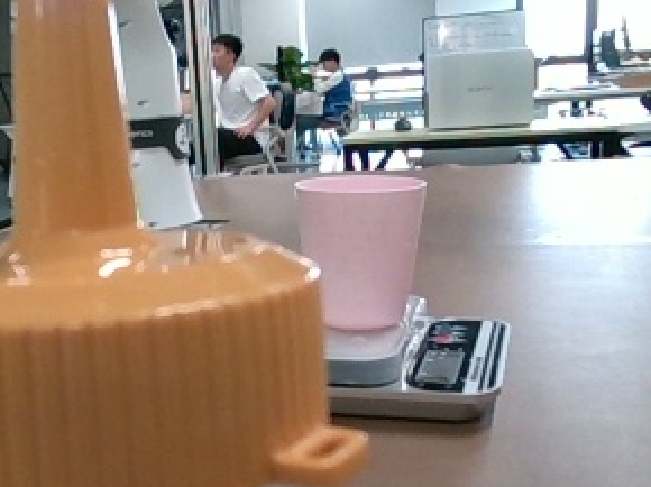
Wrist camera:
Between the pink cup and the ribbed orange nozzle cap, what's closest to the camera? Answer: ribbed orange nozzle cap
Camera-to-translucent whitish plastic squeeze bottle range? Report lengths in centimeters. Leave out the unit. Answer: 7.7
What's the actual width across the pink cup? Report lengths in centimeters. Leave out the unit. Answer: 6.6
